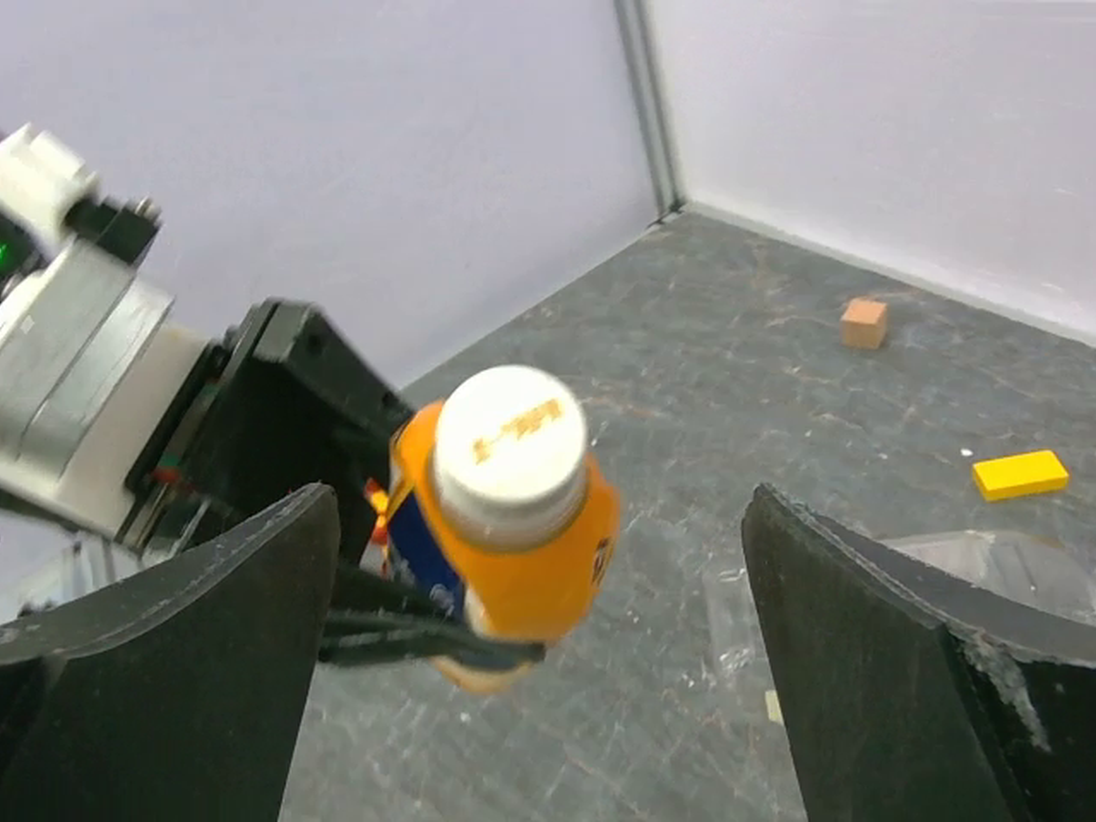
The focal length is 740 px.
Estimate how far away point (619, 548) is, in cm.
55.5
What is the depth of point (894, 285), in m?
0.689
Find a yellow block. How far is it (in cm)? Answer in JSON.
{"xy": [1018, 475], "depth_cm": 48.8}
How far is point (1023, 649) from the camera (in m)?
0.067
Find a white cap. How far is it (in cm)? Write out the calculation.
Pixel: (507, 461)
Edge pixels: (505, 547), (514, 365)
Span in pixels = sqrt((514 - 505)^2 + (547 - 365)^2) = 182 px
True span: about 3.6 cm
Depth = focal length * true span / span in pixels = 740 * 3.6 / 182 = 14.6 cm
